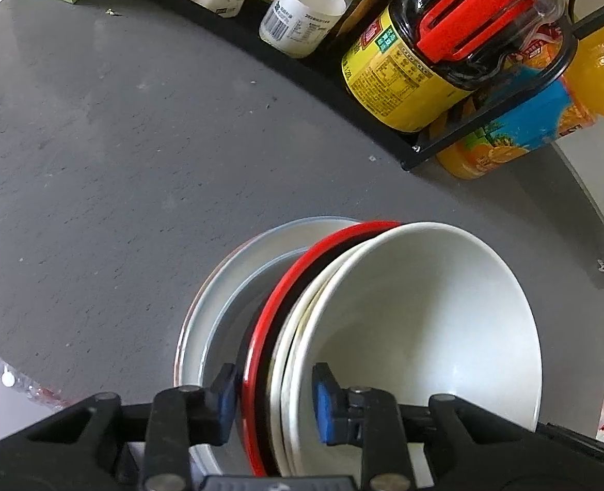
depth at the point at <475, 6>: 19.9 cm
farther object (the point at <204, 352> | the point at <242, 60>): the point at <242, 60>
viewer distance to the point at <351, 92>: 31.1 cm
